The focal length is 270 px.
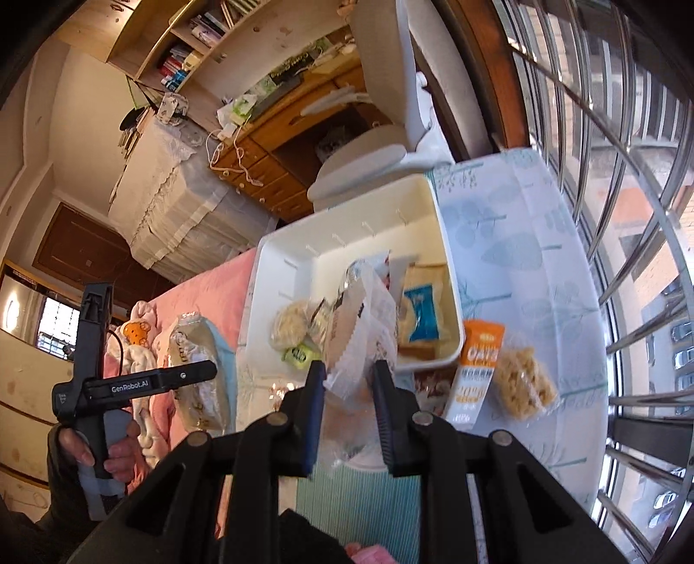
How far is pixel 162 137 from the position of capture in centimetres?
101.5

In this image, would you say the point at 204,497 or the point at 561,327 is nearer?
the point at 204,497

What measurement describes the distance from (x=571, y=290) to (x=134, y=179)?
2245 mm

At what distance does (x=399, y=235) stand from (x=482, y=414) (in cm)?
29.1

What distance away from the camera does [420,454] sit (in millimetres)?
69

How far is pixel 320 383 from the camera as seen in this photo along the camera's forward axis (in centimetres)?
10.4

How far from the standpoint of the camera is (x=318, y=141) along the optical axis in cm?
149.1

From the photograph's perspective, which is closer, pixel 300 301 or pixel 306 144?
pixel 300 301

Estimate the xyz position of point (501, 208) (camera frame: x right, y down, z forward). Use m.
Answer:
(0.225, -0.132, 0.327)

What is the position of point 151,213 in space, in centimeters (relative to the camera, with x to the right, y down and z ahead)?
(-142.8, -61.8, 146.4)

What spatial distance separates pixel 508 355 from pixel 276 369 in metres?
0.352

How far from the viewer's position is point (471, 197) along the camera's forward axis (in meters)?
0.361

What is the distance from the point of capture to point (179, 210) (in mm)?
1373

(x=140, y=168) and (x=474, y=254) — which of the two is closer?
(x=474, y=254)

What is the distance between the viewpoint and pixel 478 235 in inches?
13.30

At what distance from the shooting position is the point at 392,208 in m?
0.383

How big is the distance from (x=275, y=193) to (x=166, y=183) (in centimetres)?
73.3

